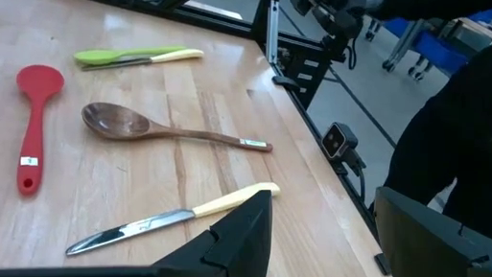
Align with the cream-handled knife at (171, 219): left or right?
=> left
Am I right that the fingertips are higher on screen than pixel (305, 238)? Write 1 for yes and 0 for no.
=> 1
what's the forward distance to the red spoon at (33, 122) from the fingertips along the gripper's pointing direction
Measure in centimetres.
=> 20.6
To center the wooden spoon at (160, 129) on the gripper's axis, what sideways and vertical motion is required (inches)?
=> left by 6.8, then down by 2.2
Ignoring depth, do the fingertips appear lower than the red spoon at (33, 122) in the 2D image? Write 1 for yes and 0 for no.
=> 1
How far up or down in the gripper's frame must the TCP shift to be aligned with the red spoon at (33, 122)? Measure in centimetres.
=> down by 3.0
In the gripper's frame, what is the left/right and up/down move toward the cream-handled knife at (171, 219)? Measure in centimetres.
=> left by 12.7, then down by 11.4
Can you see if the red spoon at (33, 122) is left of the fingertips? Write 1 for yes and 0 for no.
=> 1
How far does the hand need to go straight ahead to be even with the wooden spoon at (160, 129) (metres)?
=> 0.266
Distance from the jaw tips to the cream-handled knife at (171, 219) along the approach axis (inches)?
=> 6.2
